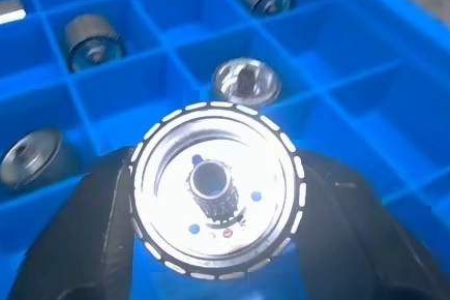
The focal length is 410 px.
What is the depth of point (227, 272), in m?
0.088
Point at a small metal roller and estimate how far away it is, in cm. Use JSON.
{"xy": [94, 42], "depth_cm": 21.8}
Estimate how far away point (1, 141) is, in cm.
19.5
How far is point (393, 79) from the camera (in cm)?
20.5
